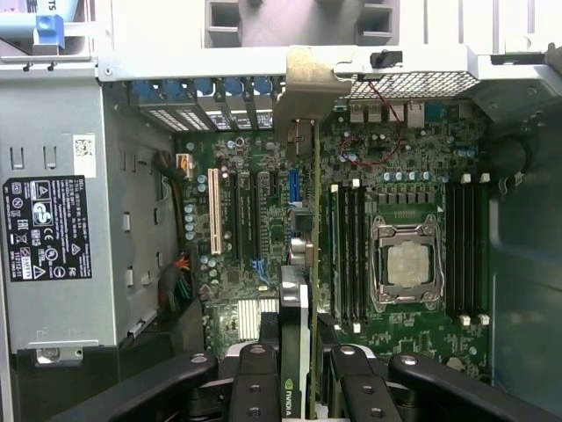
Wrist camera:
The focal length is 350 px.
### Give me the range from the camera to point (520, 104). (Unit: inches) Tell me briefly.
10.6 inches or so.

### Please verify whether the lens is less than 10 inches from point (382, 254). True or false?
False

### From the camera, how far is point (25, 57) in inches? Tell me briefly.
Around 8.1 inches.

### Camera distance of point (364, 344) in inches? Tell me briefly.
14.5 inches from the camera.

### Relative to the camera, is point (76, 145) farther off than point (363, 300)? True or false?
False

